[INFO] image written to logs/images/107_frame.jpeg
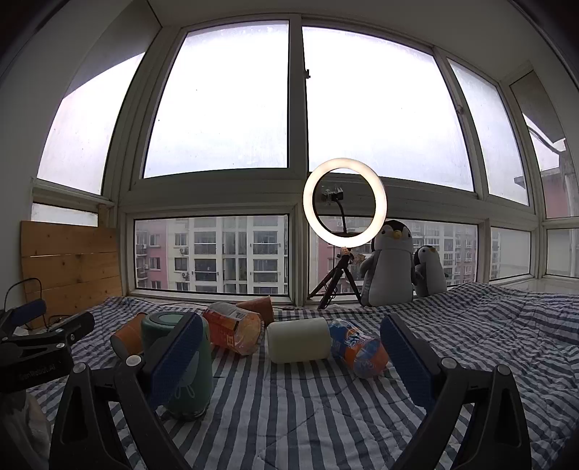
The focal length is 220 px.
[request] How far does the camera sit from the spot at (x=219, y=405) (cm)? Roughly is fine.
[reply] It's about 22 cm away.
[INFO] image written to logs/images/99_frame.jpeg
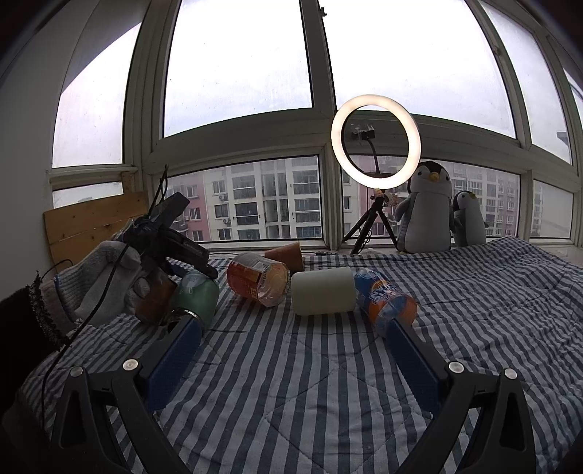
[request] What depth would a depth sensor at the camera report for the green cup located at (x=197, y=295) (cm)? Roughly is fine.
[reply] I'd estimate 32 cm.
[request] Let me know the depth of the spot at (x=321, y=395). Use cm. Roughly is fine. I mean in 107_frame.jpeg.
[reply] Looks like 25 cm.
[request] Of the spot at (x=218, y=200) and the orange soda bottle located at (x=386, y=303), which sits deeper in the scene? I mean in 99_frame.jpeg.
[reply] I think the spot at (x=218, y=200).
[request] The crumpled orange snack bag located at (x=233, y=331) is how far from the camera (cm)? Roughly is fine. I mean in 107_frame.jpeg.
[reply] About 34 cm.
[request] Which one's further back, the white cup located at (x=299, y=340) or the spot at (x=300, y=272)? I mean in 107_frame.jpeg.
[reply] The spot at (x=300, y=272) is farther.
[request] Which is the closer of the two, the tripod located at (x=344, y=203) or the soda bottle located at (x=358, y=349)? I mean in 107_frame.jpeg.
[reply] The soda bottle, I think.
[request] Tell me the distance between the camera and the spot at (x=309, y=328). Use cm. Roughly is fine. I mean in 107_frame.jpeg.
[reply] I'd estimate 35 cm.
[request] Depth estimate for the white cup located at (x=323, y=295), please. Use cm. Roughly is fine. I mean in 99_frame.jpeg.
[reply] Approximately 34 cm.
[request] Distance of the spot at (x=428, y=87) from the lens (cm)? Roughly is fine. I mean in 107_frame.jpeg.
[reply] Estimated at 79 cm.
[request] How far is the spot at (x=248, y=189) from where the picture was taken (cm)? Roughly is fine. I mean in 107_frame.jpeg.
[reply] Around 72 cm.
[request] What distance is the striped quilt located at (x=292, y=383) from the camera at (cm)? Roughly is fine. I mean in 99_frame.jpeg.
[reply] Looks like 22 cm.
